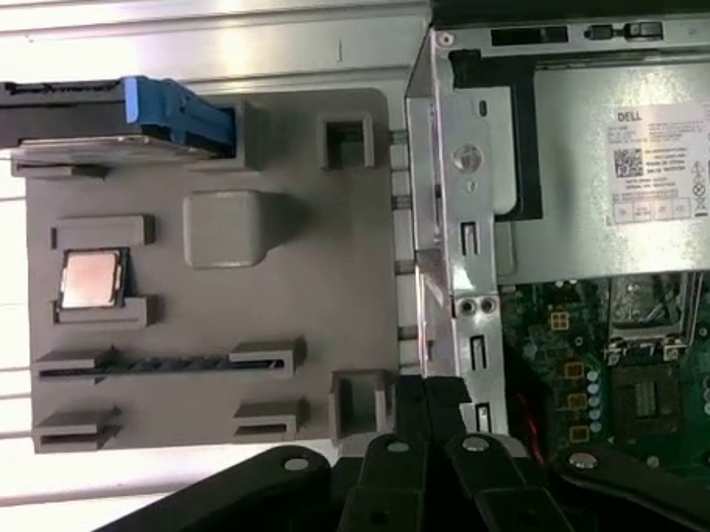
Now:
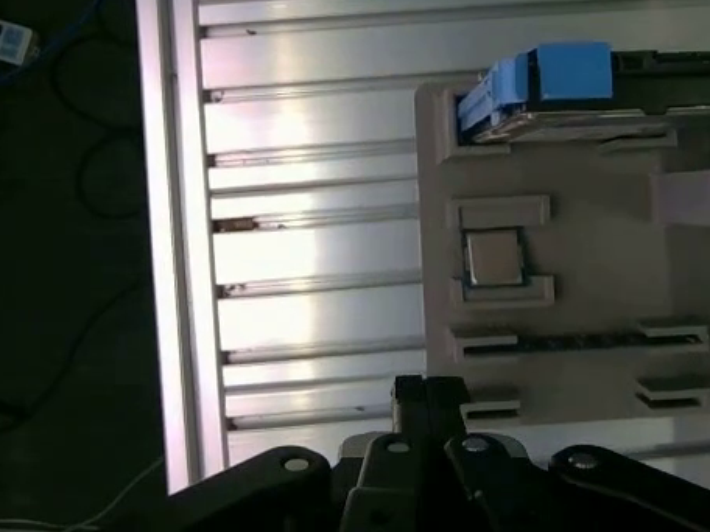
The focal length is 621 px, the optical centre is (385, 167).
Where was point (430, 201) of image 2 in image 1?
[37, 222]
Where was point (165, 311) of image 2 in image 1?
out of view
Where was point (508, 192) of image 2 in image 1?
[112, 212]
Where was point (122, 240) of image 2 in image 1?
hidden
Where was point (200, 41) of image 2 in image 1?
out of view
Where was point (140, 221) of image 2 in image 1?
hidden
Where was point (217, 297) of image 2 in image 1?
out of view
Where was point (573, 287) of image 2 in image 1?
[178, 308]
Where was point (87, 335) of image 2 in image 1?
out of view
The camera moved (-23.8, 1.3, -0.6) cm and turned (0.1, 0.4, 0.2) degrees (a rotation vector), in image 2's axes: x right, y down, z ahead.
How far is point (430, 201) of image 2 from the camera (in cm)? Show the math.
In image 1: (37, 222)
Lens distortion: small
With the camera's turn undone = (37, 222) rotated by (-0.1, -0.4, -0.2) degrees = (31, 225)
Shift in x = 31 - 430 = -399 px
Pixels from centre = 31 - 385 = -354 px
Depth = (focal length · move right - pixels from centre · move ahead) / shift = (621 · (-23.8) - (-354) · (-0.6)) / (-399) = (-14779.8 - 212.4) / (-399) = -14992.2 / (-399) = 37.6 cm
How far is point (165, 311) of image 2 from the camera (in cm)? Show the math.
In image 1: out of view, so can't triangulate
Depth by eye ≈ 37.1 cm
